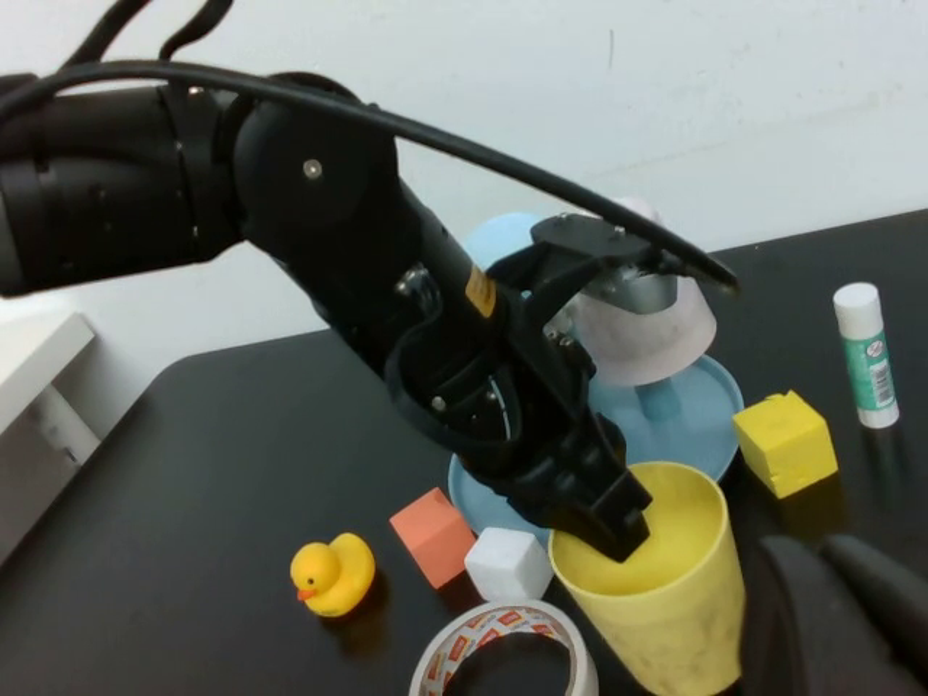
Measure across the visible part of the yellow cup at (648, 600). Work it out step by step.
Real size ≈ 6.1 cm
Edge pixels: (603, 635), (731, 537)
Size in pixels = √((731 − 603)² + (635 − 537)²) = 161 px
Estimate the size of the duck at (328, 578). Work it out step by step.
Real size ≈ 4.3 cm
Edge pixels: (296, 588), (375, 564)
Size in pixels = √((375 − 296)² + (588 − 564)²) = 83 px
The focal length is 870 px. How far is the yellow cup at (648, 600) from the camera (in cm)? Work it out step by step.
Depth = focal length × real size ÷ size in pixels = 870 × 6.1 ÷ 161 = 33.0 cm
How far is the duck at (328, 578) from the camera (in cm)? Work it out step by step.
Depth = focal length × real size ÷ size in pixels = 870 × 4.3 ÷ 83 = 45.1 cm
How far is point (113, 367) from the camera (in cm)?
92.4
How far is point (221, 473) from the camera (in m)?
0.636
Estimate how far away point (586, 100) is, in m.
0.567
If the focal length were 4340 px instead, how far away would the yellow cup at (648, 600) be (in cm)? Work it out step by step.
Depth = focal length × real size ÷ size in pixels = 4340 × 6.1 ÷ 161 = 164.4 cm
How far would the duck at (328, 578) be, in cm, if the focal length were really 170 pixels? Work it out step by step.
Depth = focal length × real size ÷ size in pixels = 170 × 4.3 ÷ 83 = 8.8 cm
